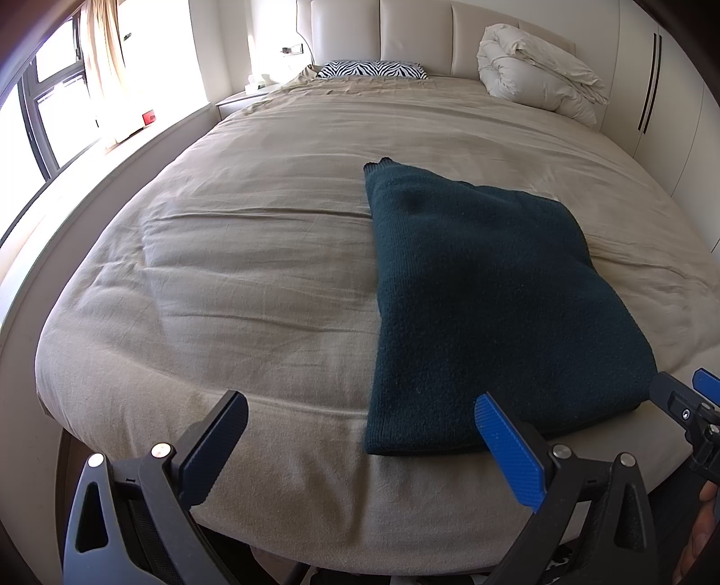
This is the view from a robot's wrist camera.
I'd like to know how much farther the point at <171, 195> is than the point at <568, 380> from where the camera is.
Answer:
230 millimeters
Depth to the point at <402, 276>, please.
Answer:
187 millimeters
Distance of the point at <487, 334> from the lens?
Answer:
172 millimeters
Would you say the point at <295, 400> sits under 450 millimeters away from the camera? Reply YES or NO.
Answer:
YES
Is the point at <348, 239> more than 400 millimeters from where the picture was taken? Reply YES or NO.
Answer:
NO
